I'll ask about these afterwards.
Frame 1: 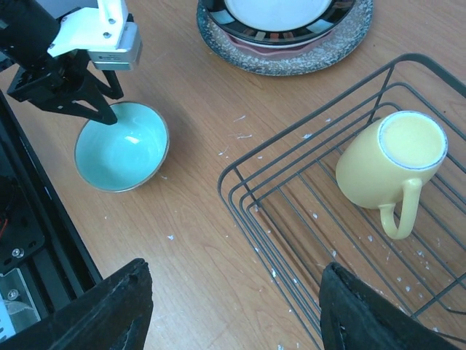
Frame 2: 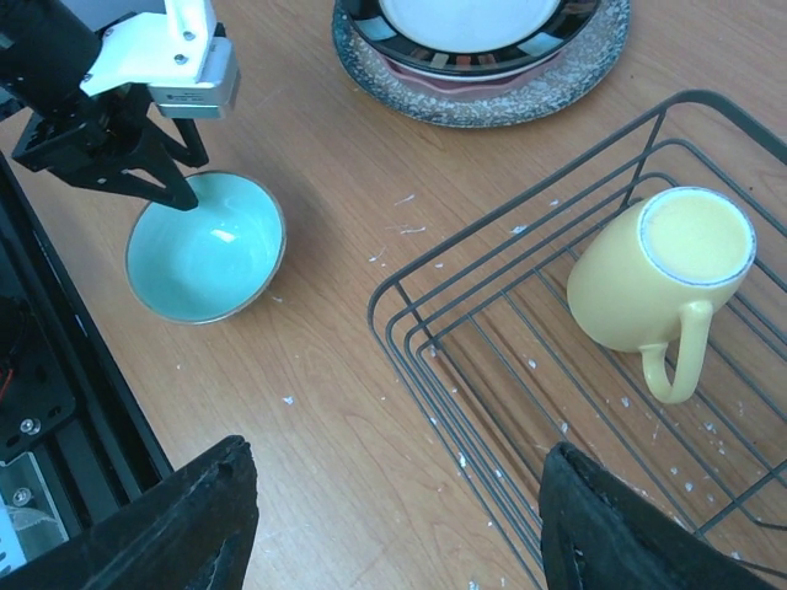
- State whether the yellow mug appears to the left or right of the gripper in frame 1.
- right
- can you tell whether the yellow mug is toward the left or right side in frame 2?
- right
